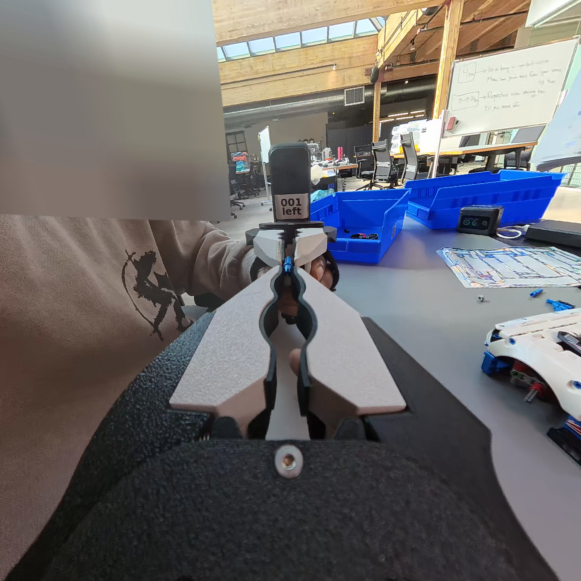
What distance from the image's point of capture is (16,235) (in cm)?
16.1

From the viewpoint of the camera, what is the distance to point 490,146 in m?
2.573

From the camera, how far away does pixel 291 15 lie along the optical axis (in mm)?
3875

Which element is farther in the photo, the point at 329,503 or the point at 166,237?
the point at 166,237

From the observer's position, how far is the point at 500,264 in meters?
0.425

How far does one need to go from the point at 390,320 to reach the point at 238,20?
5.751 metres

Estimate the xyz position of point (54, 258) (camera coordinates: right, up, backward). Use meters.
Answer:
(-0.175, 0.024, -0.181)

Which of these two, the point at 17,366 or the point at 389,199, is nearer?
the point at 17,366

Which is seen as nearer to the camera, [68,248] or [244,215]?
[68,248]

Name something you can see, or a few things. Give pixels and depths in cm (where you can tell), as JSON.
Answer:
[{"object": "printed sheet", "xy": [509, 267], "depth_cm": 41.1}, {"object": "pin", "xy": [286, 268]}]

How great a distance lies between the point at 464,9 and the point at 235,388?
7.812m

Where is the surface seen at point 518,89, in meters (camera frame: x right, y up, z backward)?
(2.058, 1.815, -2.200)

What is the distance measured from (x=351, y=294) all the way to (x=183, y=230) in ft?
0.943

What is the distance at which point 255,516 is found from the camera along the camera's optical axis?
0.139ft

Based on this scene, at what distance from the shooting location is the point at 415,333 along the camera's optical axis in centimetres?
29.6

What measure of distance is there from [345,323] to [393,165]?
17.033ft

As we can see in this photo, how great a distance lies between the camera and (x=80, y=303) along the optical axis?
0.191 metres

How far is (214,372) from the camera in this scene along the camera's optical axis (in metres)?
0.072
